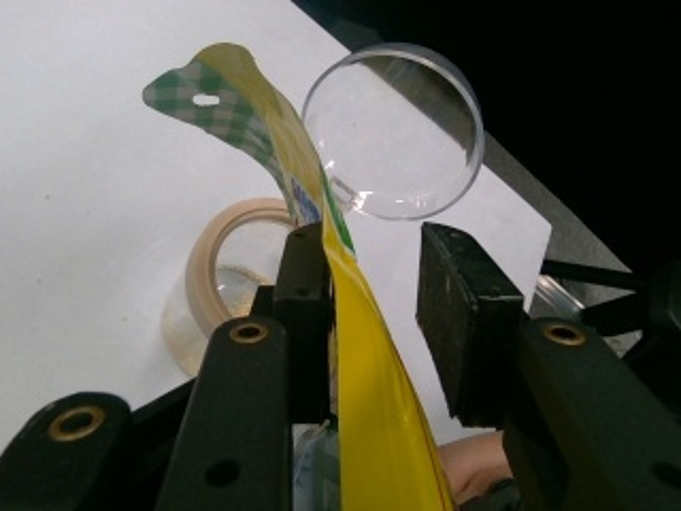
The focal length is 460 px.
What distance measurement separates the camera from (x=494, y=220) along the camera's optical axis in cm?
43.8

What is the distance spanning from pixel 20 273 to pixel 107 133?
0.105 meters

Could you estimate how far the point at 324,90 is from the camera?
191 millimetres

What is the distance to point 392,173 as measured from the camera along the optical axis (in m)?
0.213

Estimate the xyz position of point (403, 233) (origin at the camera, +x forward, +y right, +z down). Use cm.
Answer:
(38.2, 5.1, -1.8)

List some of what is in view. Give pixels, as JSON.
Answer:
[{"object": "bag", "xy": [369, 405]}]

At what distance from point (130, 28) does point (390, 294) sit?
273 millimetres

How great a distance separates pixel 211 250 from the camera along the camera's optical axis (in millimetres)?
199

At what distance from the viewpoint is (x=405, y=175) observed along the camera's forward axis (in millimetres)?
210

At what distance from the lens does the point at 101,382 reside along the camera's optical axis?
241 millimetres

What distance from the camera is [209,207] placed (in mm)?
308

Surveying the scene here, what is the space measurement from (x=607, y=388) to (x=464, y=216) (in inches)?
14.61

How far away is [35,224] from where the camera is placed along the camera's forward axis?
25.4 centimetres

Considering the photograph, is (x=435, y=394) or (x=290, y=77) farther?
(x=290, y=77)

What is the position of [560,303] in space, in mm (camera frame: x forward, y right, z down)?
(1508, 713, 155)

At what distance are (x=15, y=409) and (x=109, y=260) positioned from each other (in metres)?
0.089

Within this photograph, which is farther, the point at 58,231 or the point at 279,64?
the point at 279,64

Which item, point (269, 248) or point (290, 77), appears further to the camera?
point (290, 77)
